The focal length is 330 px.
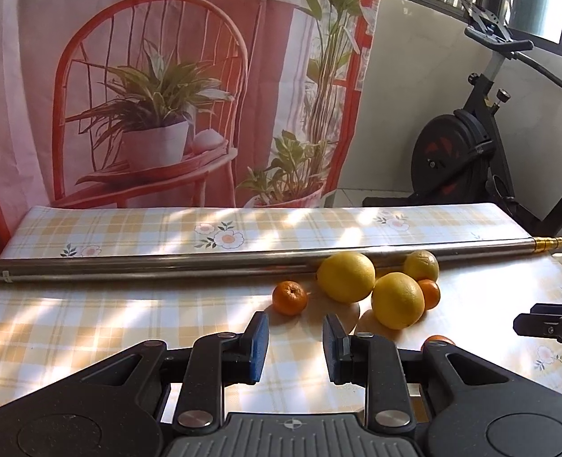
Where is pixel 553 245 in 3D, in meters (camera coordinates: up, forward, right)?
(-0.028, 0.496, 0.533)

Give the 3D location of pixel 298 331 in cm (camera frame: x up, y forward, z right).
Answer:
(-10.0, 31.7, 1.7)

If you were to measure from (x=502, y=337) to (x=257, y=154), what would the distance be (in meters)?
0.676

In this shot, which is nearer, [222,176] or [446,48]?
[222,176]

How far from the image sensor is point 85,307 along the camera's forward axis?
297 millimetres

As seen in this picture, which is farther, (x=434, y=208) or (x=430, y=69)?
(x=430, y=69)

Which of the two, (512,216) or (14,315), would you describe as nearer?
(14,315)

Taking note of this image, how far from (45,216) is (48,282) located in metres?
0.168

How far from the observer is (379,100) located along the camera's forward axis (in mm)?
1387

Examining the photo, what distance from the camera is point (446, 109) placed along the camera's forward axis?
1440 mm

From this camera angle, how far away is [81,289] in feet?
1.038

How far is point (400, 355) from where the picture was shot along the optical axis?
0.093 metres

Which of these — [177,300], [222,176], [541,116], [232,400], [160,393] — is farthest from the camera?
[541,116]

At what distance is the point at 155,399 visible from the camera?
7.5cm

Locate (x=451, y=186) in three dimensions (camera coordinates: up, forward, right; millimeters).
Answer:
(173, 1221, 686)

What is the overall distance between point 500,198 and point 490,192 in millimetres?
45

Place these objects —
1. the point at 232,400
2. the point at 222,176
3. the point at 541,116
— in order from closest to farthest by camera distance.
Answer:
the point at 232,400 < the point at 222,176 < the point at 541,116

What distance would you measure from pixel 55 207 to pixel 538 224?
125.2 centimetres

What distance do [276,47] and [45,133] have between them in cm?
50.9

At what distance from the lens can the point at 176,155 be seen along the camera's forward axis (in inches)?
24.70

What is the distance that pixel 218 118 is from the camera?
668 millimetres

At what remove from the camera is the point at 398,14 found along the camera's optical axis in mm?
1174

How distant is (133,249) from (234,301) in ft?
0.490
